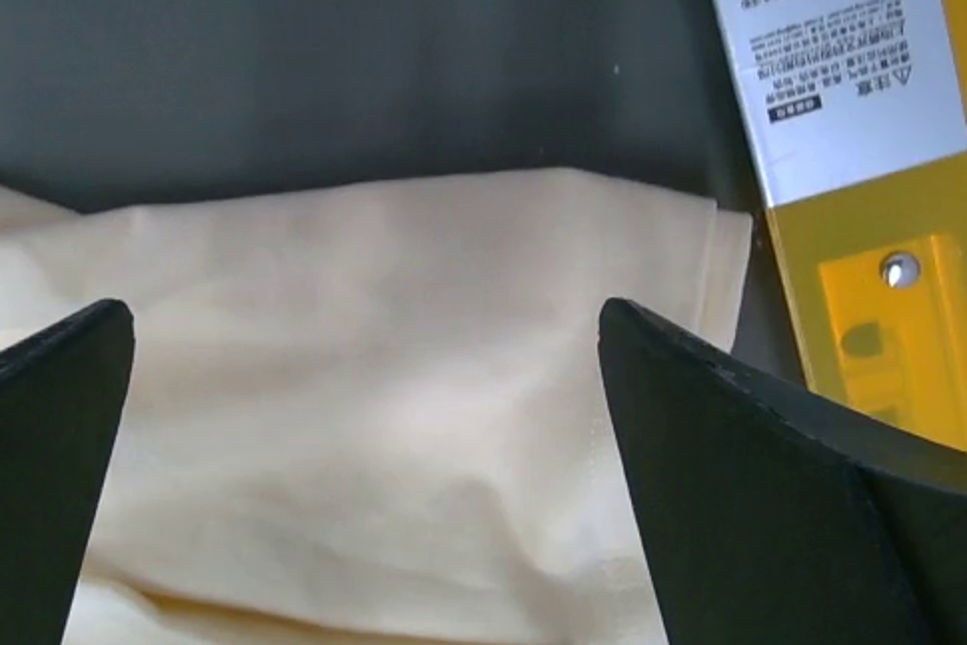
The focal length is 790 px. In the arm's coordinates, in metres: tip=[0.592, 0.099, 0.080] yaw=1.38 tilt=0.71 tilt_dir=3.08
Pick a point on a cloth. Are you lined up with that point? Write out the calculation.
Cloth: at (384, 384)
Spot straight below the gripper: (388, 254)
Error right in the image ≈ -0.001 m
Error up in the image ≈ -0.036 m
Image right, in the arm's axes = (cos(yaw), sin(yaw)) = (cos(1.38), sin(1.38)) = (0.190, 0.982)
Image up, in the arm's axes = (-sin(yaw), cos(yaw)) = (-0.982, 0.190)
Move = error right * image right + error up * image up = -0.001 * (0.190, 0.982) + (-0.036) * (-0.982, 0.190) = (0.035, -0.008) m
New position = tip + move = (0.592, 0.099) + (0.035, -0.008) = (0.627, 0.091) m
Distance to move = sqrt(0.035^2 + (-0.008)^2) = 0.036 m
Lined up (within 0.02 m)? 0.036 >= 0.02, so no
